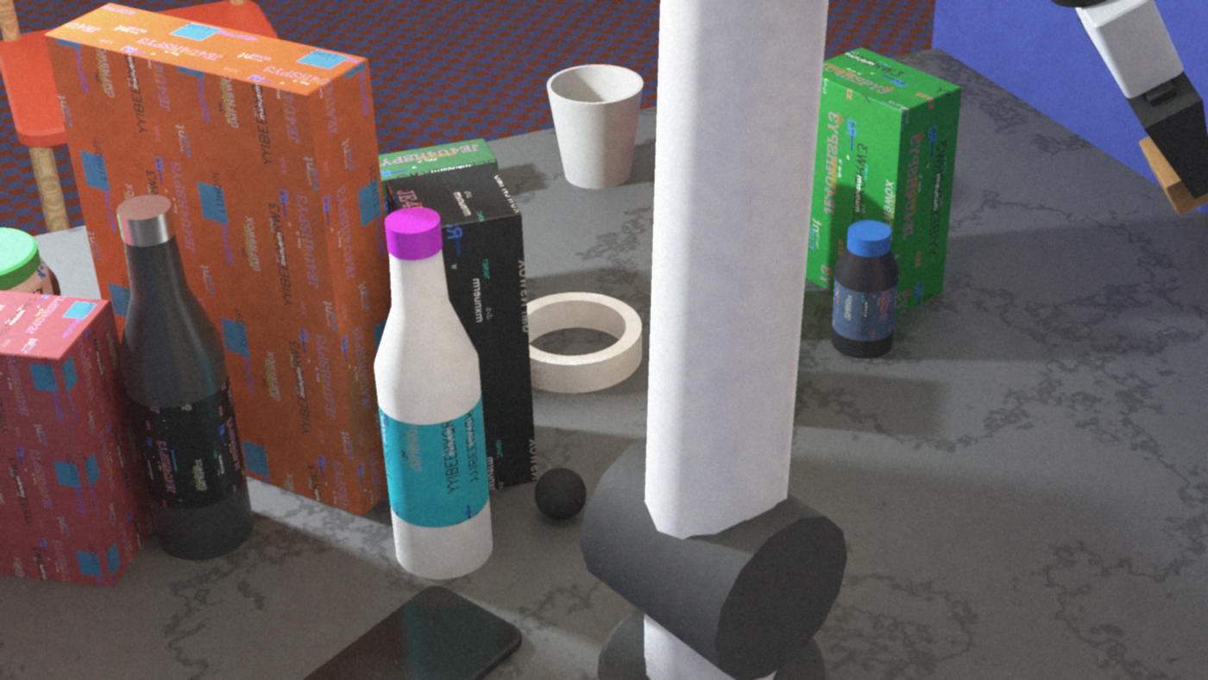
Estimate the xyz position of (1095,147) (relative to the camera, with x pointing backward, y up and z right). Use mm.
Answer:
(-1498, 171, 436)

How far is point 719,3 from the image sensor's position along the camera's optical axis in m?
0.686

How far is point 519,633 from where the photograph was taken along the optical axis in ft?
3.189

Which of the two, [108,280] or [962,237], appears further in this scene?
[962,237]

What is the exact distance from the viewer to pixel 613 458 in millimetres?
1125

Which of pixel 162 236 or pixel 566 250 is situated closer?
pixel 162 236

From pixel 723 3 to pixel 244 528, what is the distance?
527 mm

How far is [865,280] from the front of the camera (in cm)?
118.5

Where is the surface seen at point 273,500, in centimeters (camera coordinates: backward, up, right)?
(-109.6, -10.4, -21.4)

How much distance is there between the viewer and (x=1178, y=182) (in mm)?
1015

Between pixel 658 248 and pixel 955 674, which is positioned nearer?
pixel 658 248

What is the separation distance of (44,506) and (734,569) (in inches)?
17.32

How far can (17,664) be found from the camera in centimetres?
97.2

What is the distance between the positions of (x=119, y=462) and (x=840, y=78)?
1.866 ft

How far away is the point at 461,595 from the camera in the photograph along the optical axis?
1.002m

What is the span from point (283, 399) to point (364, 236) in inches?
5.09

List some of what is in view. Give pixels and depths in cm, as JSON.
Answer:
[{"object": "box", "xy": [248, 222], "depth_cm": 99.6}, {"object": "bottle", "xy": [430, 411], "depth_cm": 95.9}]

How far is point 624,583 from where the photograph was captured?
85.9 centimetres
